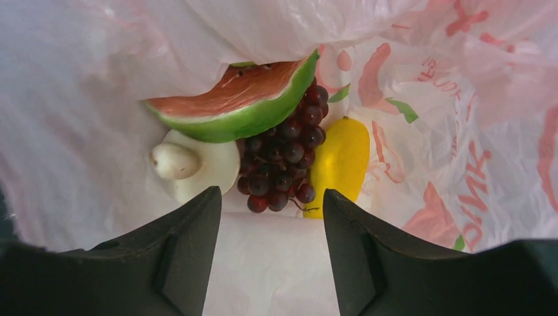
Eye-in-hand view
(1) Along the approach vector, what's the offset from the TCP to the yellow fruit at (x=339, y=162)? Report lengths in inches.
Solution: The yellow fruit at (x=339, y=162) is 4.0 inches ahead.
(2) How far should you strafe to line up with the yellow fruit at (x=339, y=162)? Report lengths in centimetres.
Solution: From here, 6.7 centimetres right.
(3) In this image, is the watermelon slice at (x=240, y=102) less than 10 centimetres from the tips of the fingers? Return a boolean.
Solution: true
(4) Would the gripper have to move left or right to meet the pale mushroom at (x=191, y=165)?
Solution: Left for the pale mushroom at (x=191, y=165).
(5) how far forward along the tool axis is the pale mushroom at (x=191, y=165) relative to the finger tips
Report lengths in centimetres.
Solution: I'd say 6.1 centimetres.
